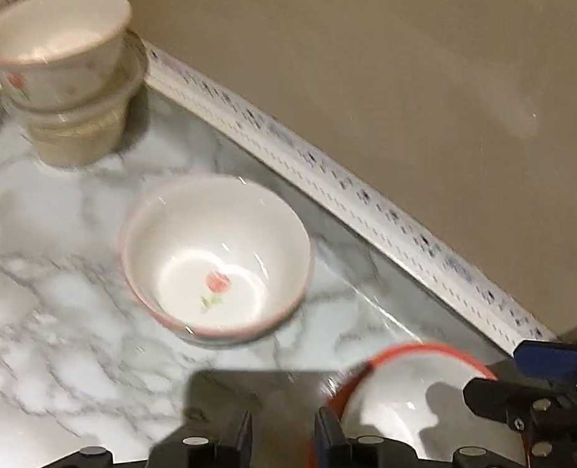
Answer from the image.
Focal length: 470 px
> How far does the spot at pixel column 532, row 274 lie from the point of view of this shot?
0.258 m.
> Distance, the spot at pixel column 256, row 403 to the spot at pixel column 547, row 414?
Somewhere around 0.180 m.
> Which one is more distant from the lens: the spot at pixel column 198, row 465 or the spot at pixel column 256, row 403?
Farther: the spot at pixel column 256, row 403
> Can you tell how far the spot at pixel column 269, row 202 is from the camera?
I'd estimate 0.304 m.
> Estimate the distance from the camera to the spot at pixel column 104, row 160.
The camera is 0.372 m from the spot at pixel column 104, row 160.
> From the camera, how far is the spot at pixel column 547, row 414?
Around 0.144 m.
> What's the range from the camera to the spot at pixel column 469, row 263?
Roughly 0.287 m.
